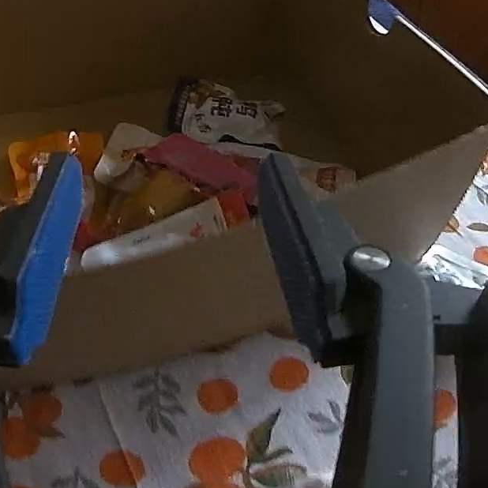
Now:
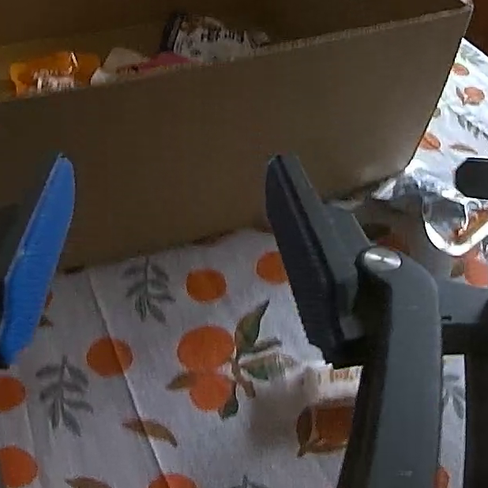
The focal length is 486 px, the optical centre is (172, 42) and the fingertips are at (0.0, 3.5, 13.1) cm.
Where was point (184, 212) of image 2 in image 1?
[195, 316]
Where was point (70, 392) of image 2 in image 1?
out of view
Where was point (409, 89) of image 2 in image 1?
[436, 193]
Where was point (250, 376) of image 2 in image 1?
[260, 484]
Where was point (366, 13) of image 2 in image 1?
[390, 99]
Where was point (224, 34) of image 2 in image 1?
[236, 107]
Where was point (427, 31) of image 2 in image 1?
[460, 149]
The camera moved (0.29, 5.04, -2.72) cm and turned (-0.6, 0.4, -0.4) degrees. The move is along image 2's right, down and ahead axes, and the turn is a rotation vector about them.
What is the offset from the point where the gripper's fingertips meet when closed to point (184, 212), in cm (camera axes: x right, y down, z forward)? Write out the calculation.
Match in image 1: (195, 316)
Lens distortion: too large to triangulate
Depth by eye ~ 22.1 cm
Right of the camera ~ 0.6 cm
Down from the camera ~ 8.0 cm
From the fingertips = (right, down, depth) - fingertips = (0.6, 8.0, 22.1) - (0.0, 3.5, 13.1) = (0.6, 4.5, 9.0) cm
Would the fingertips close on that exact spot? no
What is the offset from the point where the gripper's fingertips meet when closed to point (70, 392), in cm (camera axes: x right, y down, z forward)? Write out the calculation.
Match in image 1: out of view, so can't triangulate
Depth by eye ~ 16.9 cm
Right of the camera ~ -4.5 cm
Down from the camera ~ 15.4 cm
From the fingertips = (right, down, depth) - fingertips = (-4.5, 15.4, 16.9) - (0.0, 3.5, 13.1) = (-4.5, 11.9, 3.8) cm
Would the fingertips close on that exact spot? no
